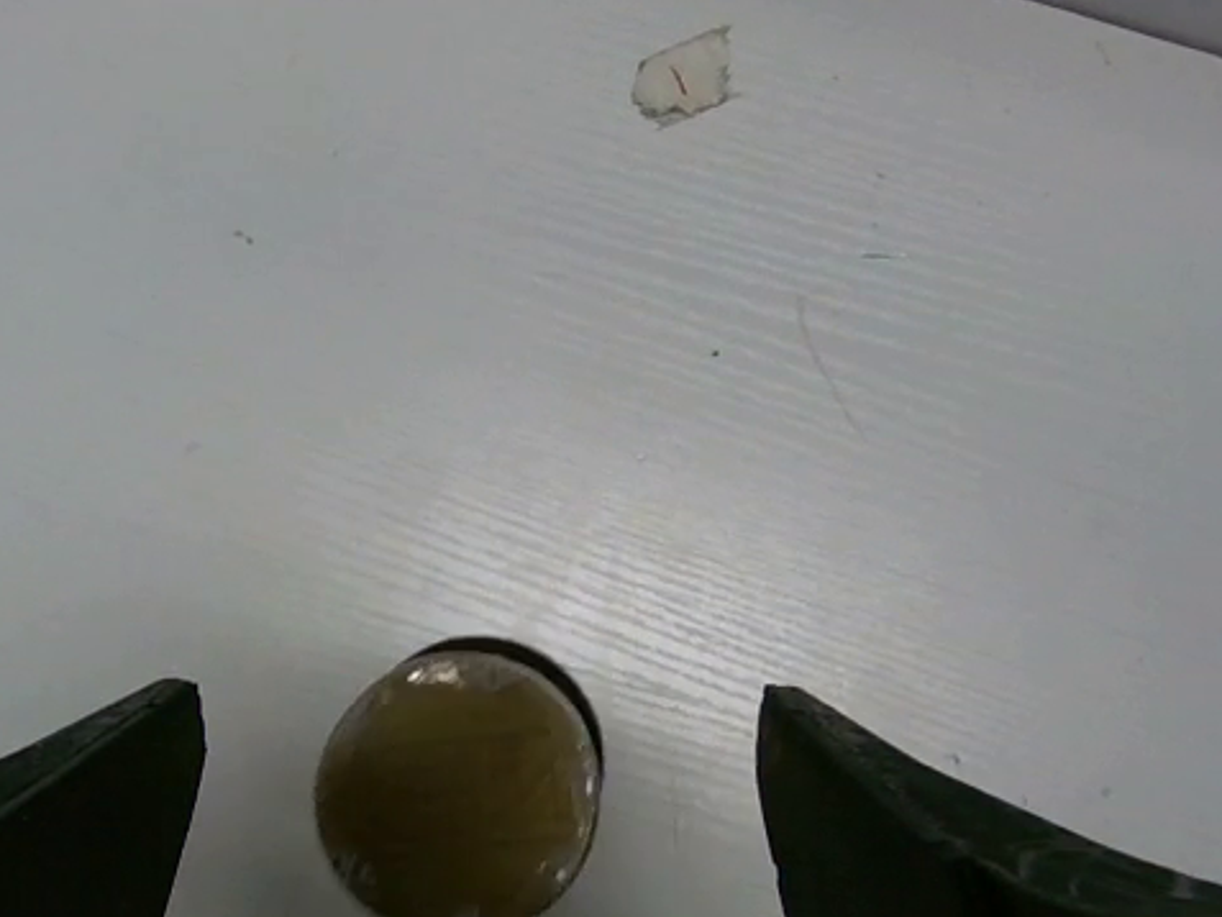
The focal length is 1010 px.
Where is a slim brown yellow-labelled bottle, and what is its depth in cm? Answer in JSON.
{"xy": [459, 785], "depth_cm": 9.4}
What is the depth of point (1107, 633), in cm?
24.7
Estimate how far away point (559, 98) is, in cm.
26.5
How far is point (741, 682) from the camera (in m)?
0.247
